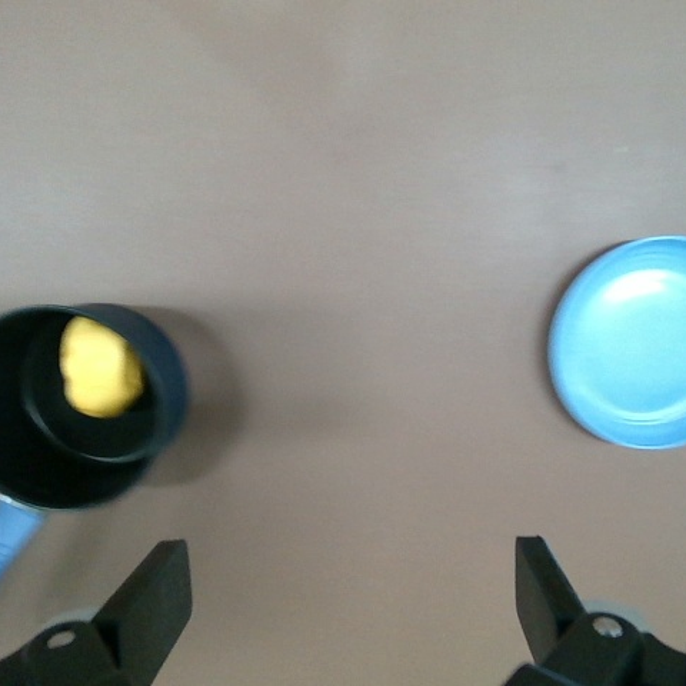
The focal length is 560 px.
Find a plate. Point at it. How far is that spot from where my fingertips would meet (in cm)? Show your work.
Where the fingertips would meet: at (352, 546), depth ≈ 16.4 cm
Plate: at (660, 343), depth ≈ 51.5 cm
Forward = object depth - fingertip depth = 51.5 - 16.4 = 35.1 cm
Right of the fingertips ≈ 26.5 cm
Down from the fingertips ≈ -6.1 cm
Total distance = √(forward² + right² + down²) = √(35.1² + 26.5² + (-6.1)²) = 44.4 cm
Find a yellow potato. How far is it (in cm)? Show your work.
Location: (97, 363)
Opposite edges: (102, 325), (102, 416)
Size in the image = 416 - 325 = 91 px
Physical size ≈ 8.2 cm
Depth = focal length · physical size / size in the image = 560 · 8.2 / 91 = 50.5 cm
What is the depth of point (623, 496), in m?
0.546
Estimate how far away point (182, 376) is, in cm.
50.4
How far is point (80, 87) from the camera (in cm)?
47.5
